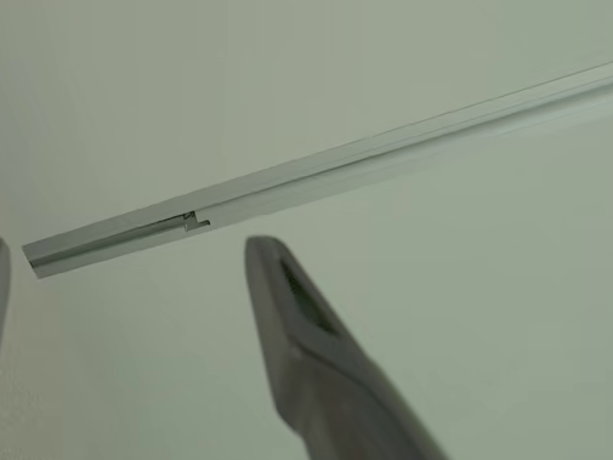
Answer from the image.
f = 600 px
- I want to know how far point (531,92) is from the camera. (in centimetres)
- The camera sees point (531,92) at a depth of 84.2 centimetres.
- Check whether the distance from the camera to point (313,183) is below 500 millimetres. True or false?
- False
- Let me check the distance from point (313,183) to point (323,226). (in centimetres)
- From point (313,183) to point (323,226) it is 7.1 centimetres.
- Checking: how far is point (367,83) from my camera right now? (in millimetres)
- Point (367,83) sits 775 millimetres from the camera.
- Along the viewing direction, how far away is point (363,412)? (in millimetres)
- The distance between the lens and point (363,412) is 77 millimetres.
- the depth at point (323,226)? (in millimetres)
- From the lens, point (323,226) is about 875 millimetres away.
